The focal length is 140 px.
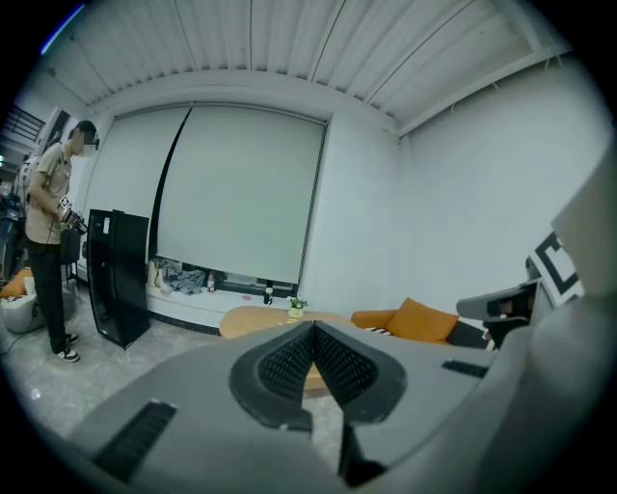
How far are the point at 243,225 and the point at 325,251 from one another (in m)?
0.851

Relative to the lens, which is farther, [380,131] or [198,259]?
[380,131]

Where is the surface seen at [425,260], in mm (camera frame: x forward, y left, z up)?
(1213, -1128, -123)

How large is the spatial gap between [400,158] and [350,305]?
1920 millimetres

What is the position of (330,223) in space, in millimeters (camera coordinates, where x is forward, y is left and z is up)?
(1379, -186, 233)

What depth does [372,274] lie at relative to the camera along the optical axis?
1.517 metres

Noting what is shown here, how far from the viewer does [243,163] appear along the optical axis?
132.3 cm

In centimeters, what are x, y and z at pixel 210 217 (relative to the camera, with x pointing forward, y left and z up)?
(130.1, 102.3, 30.6)

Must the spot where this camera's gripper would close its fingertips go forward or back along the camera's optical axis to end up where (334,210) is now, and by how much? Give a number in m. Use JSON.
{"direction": "forward", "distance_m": 1.271}

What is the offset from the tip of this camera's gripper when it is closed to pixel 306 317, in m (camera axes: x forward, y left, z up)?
(1.005, 0.047, -0.520)

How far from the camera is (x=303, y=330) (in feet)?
0.307

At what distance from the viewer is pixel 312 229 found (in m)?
1.369

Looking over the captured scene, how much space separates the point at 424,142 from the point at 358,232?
1.367 metres

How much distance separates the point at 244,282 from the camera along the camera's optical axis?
165.0cm

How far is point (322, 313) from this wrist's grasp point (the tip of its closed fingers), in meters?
1.265

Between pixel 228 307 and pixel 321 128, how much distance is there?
2.193 metres

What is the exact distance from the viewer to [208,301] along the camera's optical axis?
1.145m

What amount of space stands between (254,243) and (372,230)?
48.42 inches

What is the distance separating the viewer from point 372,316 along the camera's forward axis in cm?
115.3

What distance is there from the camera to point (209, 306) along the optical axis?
1147 millimetres

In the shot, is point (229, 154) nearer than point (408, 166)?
Yes

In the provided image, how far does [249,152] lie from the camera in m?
1.325

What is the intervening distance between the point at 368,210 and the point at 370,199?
0.134m

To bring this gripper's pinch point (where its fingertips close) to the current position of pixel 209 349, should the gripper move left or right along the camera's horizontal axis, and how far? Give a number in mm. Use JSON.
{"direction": "left", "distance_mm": 61}
